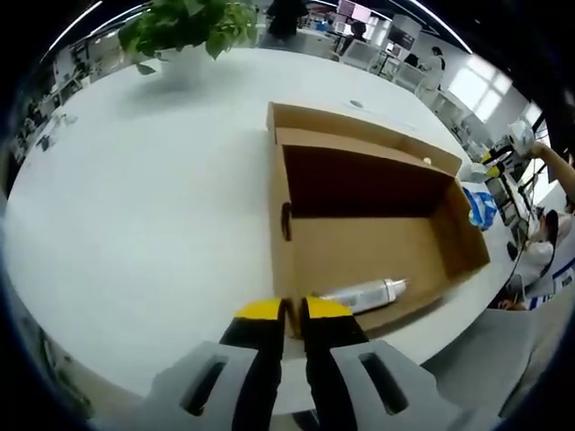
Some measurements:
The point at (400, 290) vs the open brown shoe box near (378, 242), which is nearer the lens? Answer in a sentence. Pretty sure it's the point at (400, 290).
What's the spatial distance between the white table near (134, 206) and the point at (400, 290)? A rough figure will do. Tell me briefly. Somewhere around 346 mm.
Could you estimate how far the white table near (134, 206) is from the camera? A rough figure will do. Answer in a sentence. It's 185 mm away.
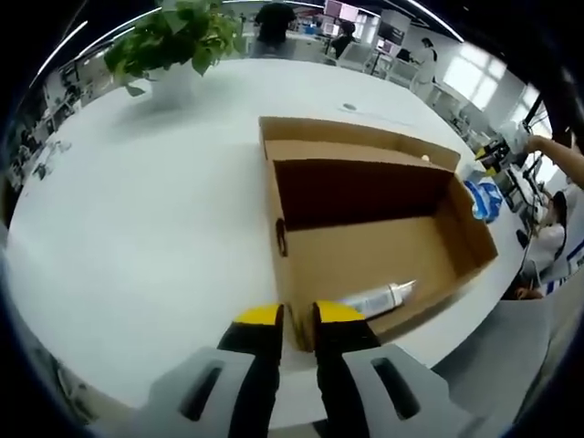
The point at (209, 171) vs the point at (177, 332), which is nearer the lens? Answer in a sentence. Pretty sure it's the point at (177, 332).
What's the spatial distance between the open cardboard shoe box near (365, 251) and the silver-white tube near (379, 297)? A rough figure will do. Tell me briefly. Somewhere around 70 mm.
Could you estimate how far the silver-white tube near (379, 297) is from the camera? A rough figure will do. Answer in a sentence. It's 172 mm away.
